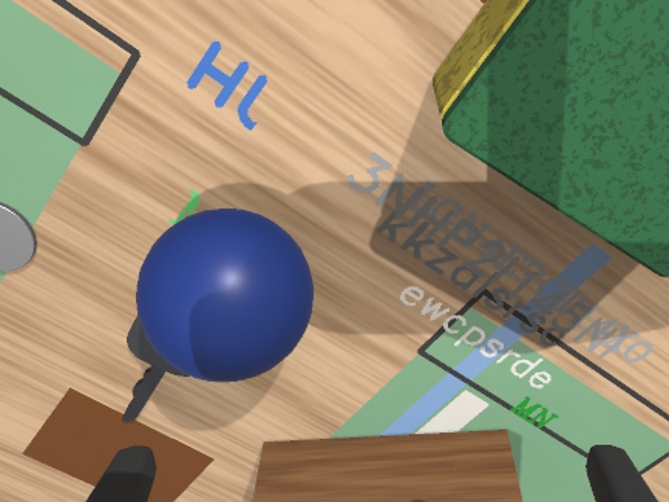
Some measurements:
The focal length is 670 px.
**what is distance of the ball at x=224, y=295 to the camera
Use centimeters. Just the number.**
16

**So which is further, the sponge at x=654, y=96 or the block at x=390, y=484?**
block

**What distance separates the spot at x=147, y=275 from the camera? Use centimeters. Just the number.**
16

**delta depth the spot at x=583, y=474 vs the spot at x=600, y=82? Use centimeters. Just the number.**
11

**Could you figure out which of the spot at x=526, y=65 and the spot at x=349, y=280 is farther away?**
spot at x=349, y=280

